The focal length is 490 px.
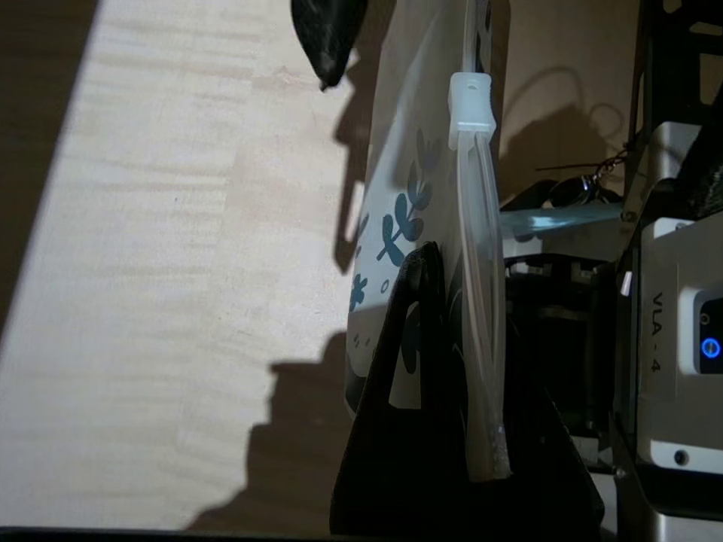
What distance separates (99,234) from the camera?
22.5cm

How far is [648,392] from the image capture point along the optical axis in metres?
0.361

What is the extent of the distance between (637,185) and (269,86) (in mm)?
330

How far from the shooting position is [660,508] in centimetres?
33.9

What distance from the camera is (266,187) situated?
0.762 ft

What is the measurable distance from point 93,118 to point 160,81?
35 mm

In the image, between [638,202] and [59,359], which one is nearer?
[59,359]

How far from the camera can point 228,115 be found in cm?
23.9

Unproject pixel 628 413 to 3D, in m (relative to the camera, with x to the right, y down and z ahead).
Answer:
(0.218, 0.117, 0.388)

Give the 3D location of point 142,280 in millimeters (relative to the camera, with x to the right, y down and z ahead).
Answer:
(-95, 4, 222)

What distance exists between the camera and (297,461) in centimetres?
20.9

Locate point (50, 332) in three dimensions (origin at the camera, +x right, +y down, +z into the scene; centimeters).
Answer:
(-13.1, 2.6, 21.6)

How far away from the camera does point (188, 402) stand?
21.2 cm

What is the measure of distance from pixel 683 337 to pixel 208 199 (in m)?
0.323

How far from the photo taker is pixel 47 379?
0.212m

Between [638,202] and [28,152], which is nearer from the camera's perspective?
[28,152]

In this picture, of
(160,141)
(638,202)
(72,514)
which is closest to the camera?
(72,514)

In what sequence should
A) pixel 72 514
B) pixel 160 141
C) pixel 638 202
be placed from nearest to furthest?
pixel 72 514
pixel 160 141
pixel 638 202

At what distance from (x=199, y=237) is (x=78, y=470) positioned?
0.107m

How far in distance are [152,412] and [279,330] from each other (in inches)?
2.41

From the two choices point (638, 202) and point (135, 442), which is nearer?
point (135, 442)

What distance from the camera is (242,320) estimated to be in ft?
0.721

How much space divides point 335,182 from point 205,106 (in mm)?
71
